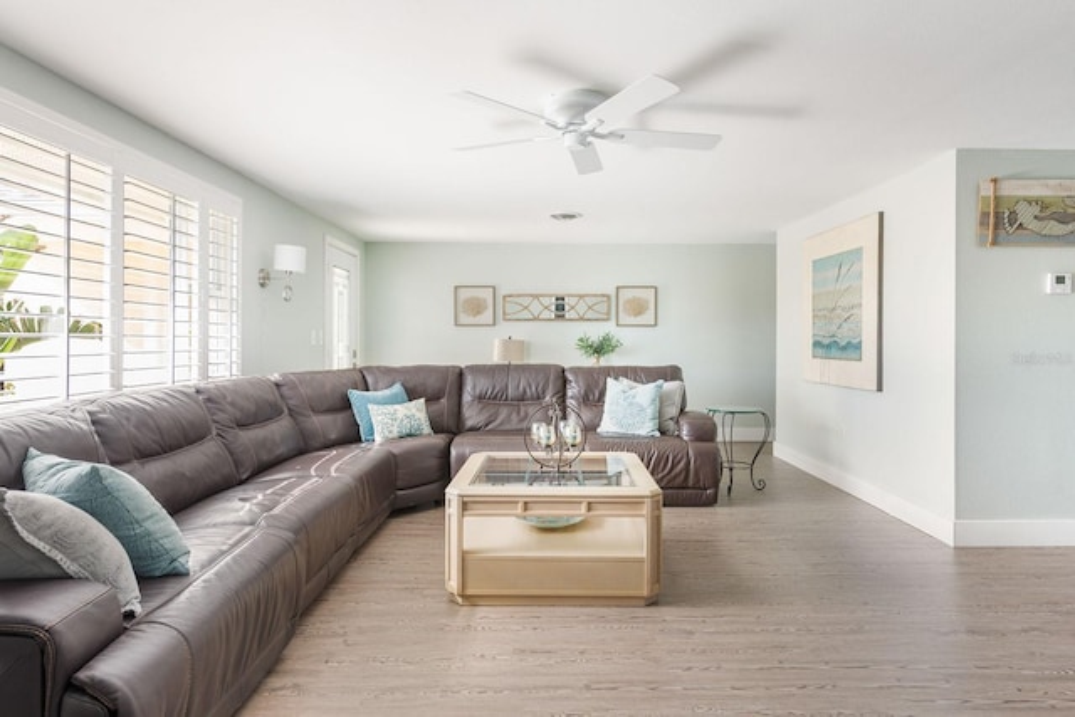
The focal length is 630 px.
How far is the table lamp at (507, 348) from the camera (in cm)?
643.4
